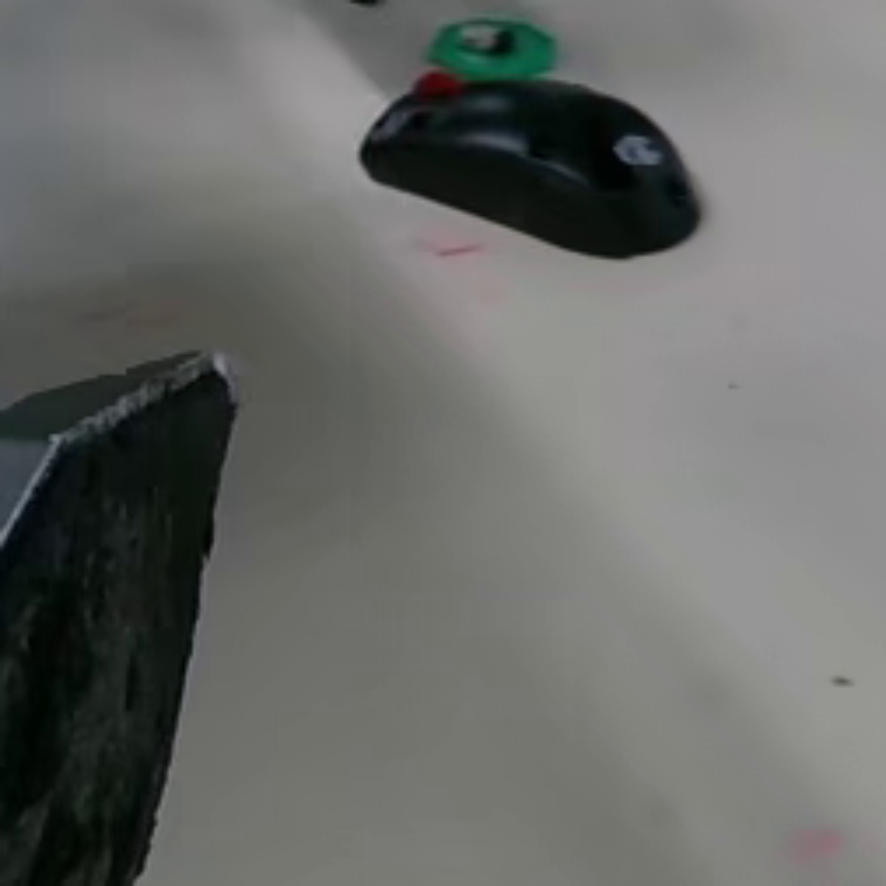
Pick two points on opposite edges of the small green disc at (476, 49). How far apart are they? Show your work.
True span ≈ 4.4 cm
Edges: (432, 49), (555, 49)
Apparent span = 555 − 432 = 123 px
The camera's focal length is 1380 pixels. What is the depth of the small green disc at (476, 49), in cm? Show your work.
Depth = focal length × true span / apparent span = 1380 × 4.4 / 123 = 49.4 cm
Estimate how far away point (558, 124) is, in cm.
40.2
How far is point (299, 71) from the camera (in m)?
0.486
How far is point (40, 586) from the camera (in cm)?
6.8
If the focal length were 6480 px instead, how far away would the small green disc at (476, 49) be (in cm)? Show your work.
Depth = focal length × true span / apparent span = 6480 × 4.4 / 123 = 231.8 cm
